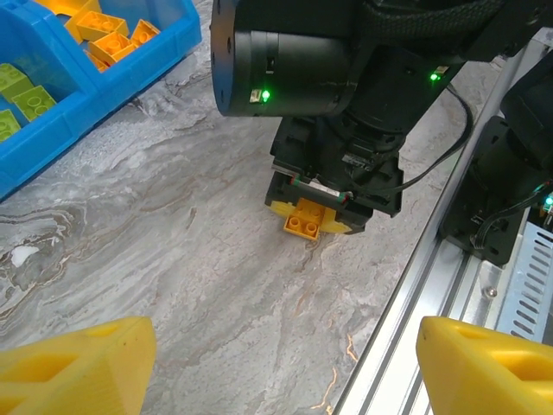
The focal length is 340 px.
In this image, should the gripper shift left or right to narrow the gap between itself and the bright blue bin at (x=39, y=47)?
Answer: left
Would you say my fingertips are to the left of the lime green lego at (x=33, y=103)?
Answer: No.
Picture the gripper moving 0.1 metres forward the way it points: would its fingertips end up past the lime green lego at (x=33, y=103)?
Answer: No.
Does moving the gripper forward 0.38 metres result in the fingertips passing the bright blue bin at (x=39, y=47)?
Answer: Yes.
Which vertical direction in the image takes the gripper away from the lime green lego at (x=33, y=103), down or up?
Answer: down
